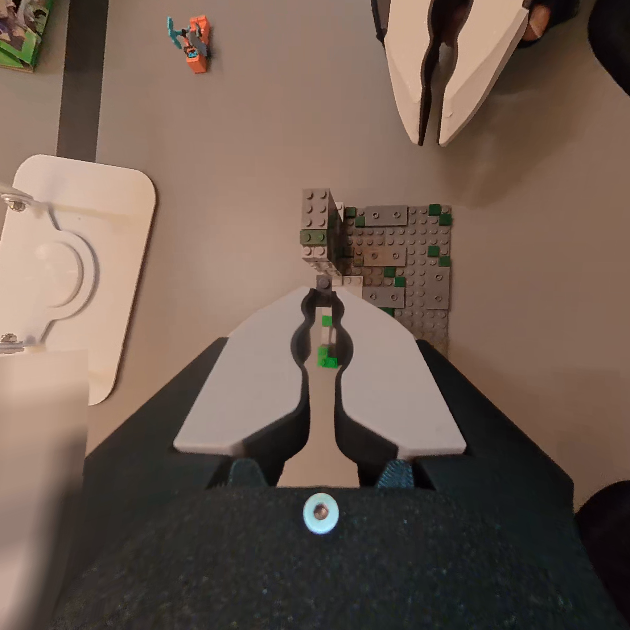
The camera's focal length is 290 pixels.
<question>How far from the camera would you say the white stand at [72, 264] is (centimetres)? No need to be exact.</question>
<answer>28</answer>
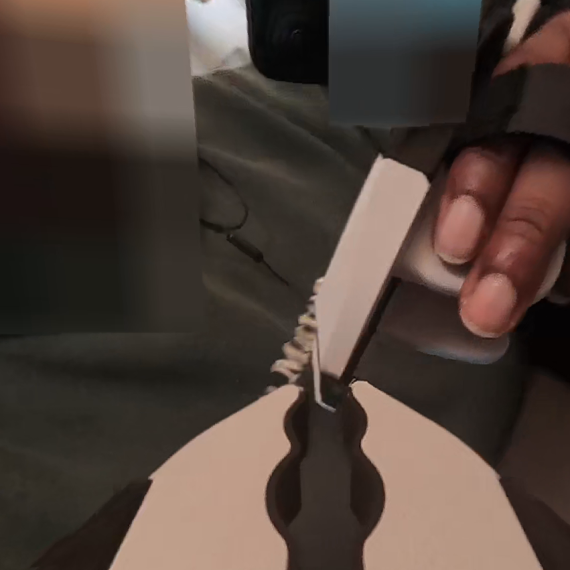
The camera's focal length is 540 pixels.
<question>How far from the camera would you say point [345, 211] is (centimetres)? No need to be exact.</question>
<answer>38</answer>
